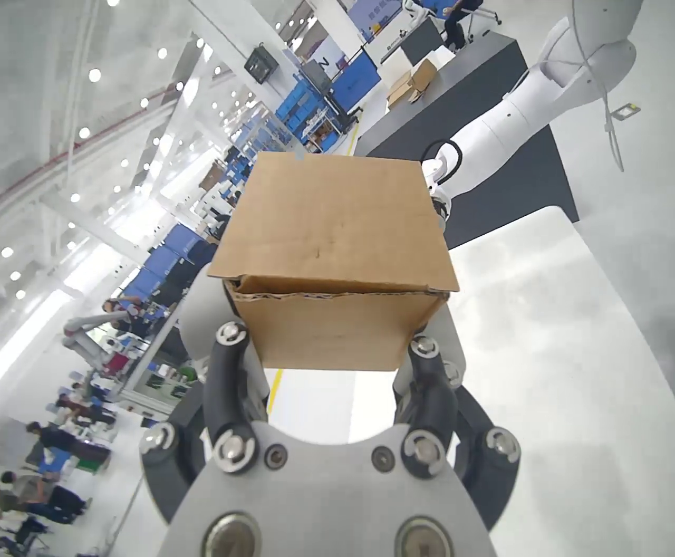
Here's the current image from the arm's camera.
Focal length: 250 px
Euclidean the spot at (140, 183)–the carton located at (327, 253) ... 949cm
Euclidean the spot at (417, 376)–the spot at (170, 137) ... 926cm
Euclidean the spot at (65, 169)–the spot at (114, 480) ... 662cm
